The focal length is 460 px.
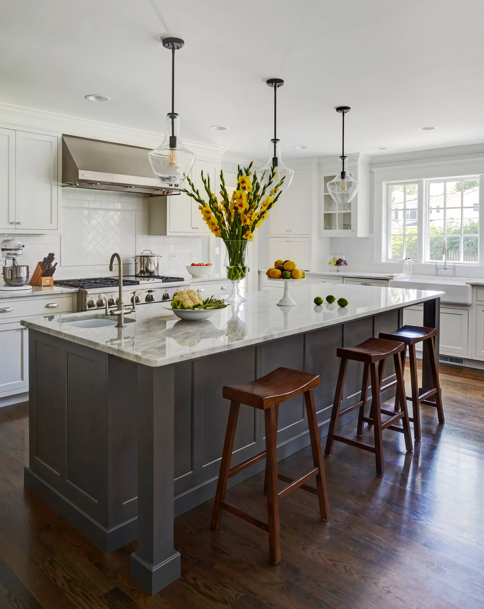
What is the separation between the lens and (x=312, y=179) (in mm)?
6660

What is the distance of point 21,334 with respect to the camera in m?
3.87

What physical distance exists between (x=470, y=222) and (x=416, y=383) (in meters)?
3.60

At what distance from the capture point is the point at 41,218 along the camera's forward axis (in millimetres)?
4348

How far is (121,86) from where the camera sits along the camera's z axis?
359 centimetres

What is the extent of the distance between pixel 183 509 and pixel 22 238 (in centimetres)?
330

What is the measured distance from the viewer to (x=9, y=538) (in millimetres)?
2115

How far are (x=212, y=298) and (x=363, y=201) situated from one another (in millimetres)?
4523

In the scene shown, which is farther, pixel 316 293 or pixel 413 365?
pixel 316 293

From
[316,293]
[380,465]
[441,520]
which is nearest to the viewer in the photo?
[441,520]

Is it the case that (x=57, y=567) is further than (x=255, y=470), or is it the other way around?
(x=255, y=470)

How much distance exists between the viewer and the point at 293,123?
15.4 feet

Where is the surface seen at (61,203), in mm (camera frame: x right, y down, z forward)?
(-1819, -1024, 4672)

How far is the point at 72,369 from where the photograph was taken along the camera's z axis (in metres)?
2.20

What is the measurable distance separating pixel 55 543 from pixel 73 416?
0.56 m

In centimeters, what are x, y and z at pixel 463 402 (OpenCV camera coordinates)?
(192, 85, 400)

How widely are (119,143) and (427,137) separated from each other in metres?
3.41

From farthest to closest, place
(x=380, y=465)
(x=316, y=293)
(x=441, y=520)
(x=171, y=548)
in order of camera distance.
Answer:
(x=316, y=293) > (x=380, y=465) > (x=441, y=520) > (x=171, y=548)

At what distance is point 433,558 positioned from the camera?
199 cm

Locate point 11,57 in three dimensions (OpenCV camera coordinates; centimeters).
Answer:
(-153, -164, 308)

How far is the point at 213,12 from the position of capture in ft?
8.10

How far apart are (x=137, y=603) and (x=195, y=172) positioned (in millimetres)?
4772

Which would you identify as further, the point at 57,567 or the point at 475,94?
the point at 475,94
